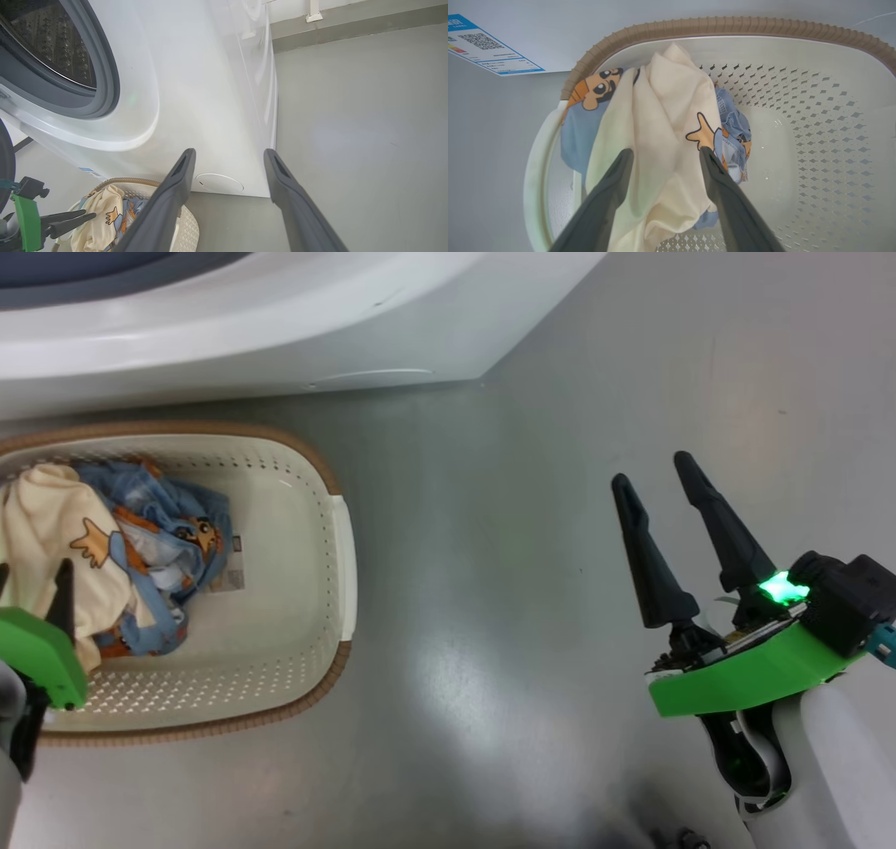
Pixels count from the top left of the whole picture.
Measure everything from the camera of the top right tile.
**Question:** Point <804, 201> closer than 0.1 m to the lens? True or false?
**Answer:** False.

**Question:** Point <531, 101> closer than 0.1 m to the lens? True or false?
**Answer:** False.

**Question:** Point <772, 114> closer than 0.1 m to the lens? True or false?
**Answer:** False.

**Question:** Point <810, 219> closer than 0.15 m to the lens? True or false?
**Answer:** False.

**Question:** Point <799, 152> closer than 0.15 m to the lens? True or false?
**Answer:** False.

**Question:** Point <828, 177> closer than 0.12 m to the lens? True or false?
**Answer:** False.

